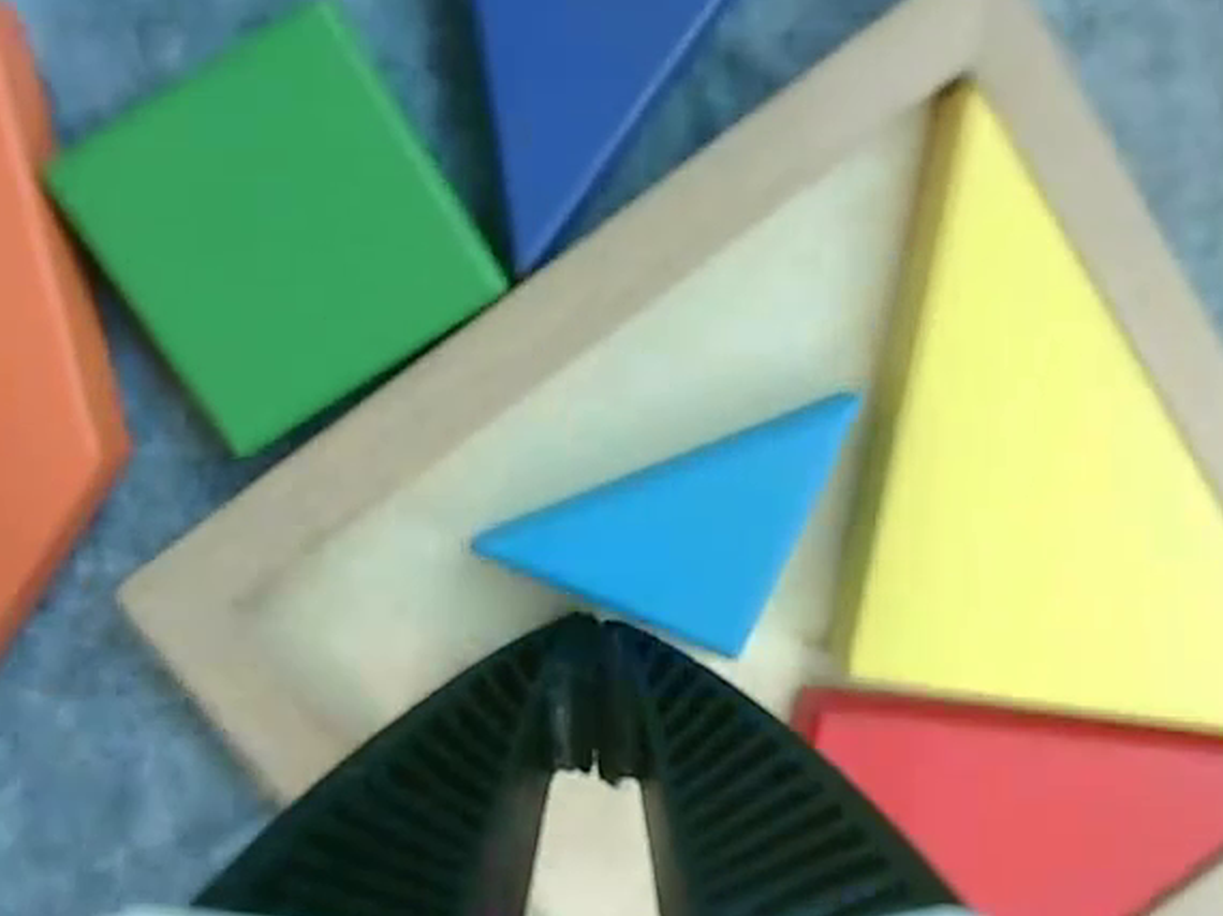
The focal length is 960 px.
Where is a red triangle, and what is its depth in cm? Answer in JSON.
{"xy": [1022, 790], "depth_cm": 11.9}
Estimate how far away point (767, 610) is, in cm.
12.0
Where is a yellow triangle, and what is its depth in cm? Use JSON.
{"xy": [1065, 524], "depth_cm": 11.4}
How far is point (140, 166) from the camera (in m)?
0.096
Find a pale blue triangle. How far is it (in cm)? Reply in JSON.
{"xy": [689, 533], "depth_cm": 11.2}
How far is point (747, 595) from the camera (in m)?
0.113
